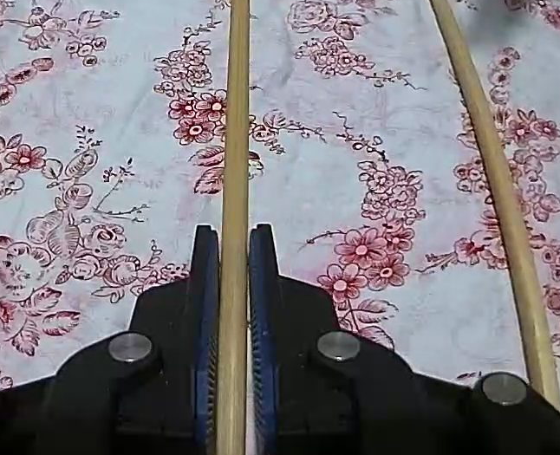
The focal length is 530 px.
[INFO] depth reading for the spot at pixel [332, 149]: 15.3 cm
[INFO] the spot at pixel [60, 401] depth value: 6.7 cm
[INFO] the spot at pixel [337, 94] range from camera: 16.3 cm
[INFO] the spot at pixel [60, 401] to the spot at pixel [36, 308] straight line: 5.8 cm
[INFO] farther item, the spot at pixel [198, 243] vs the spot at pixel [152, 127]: the spot at pixel [152, 127]
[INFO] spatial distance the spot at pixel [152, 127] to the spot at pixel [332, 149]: 5.2 cm
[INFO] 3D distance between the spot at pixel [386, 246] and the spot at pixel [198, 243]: 5.3 cm
